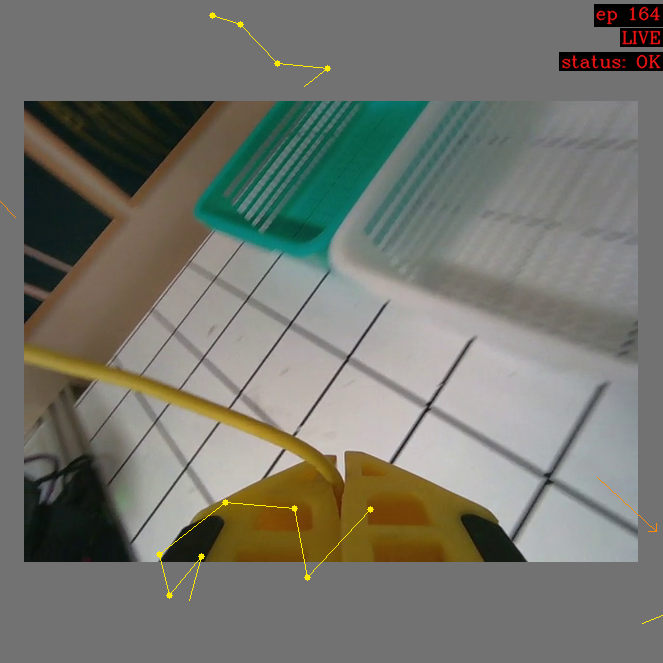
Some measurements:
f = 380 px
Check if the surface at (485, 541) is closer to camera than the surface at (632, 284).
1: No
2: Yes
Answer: 2
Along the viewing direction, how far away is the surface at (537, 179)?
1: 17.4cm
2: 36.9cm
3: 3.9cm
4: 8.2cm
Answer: 2
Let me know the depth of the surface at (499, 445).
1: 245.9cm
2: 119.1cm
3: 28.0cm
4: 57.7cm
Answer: 3
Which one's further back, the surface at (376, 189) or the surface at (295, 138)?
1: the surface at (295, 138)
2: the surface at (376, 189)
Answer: 1
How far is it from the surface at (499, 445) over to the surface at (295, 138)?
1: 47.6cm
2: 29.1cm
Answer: 1
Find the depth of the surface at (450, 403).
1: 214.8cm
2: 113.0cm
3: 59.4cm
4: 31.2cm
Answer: 4
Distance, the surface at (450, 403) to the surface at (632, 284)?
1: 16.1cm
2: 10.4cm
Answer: 1
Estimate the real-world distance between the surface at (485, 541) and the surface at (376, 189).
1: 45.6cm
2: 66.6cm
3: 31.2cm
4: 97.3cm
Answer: 3
